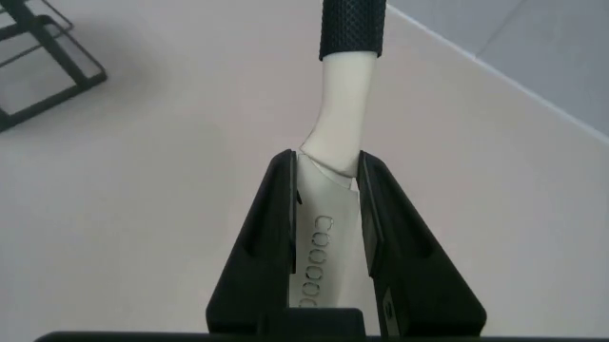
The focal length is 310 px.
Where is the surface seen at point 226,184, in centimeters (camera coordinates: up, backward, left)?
(-1.7, -33.7, 8.2)

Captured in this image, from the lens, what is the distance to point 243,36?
0.464m

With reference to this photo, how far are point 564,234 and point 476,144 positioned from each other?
5.71 inches

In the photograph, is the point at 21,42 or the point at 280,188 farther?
the point at 21,42

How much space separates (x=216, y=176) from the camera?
0.339 m

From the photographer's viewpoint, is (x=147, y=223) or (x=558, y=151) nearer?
(x=147, y=223)

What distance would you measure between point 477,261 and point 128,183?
1.275 feet

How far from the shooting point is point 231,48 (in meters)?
0.445

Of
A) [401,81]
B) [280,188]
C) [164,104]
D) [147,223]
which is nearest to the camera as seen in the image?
[280,188]

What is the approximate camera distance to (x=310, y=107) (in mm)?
415

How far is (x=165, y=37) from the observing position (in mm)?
429

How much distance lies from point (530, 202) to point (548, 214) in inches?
0.88

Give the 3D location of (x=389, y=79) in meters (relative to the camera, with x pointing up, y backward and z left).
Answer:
(0.133, -0.454, -0.128)

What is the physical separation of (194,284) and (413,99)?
370mm

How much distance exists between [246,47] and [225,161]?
0.649ft

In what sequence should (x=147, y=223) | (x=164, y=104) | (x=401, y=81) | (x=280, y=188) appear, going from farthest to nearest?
(x=401, y=81)
(x=164, y=104)
(x=147, y=223)
(x=280, y=188)

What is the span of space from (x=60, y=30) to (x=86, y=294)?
335 millimetres

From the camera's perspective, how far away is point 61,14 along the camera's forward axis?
406mm

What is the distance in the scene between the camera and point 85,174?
312mm

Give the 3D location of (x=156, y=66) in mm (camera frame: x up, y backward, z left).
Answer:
(135, -401, 190)

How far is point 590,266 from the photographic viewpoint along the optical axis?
339mm

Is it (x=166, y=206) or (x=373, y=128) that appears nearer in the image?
(x=166, y=206)

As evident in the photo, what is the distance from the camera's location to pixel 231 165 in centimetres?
35.0
